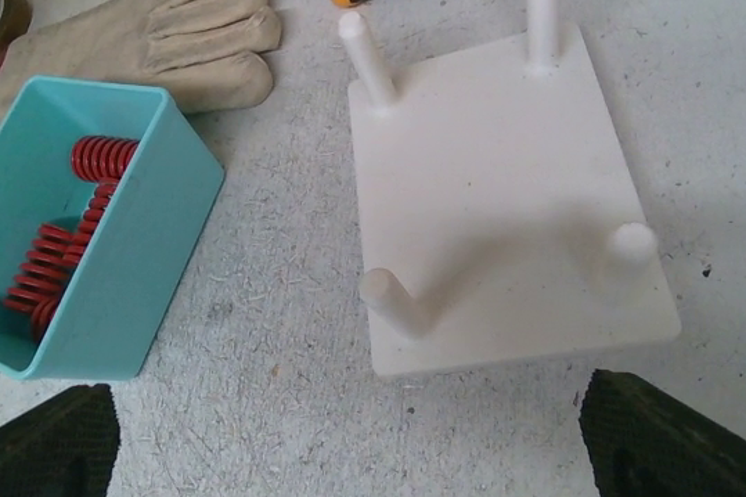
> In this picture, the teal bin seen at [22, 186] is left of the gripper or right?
left
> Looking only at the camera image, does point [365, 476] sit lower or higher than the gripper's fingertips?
lower
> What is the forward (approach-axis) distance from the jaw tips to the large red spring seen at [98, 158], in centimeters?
22.7 cm
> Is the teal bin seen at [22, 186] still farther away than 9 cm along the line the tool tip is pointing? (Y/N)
Y
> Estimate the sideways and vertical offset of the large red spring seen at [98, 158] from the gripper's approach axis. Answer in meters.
left 0.145 m; down 0.039 m
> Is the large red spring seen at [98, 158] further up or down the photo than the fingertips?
up
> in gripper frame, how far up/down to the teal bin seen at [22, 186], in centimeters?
down 4.9 cm
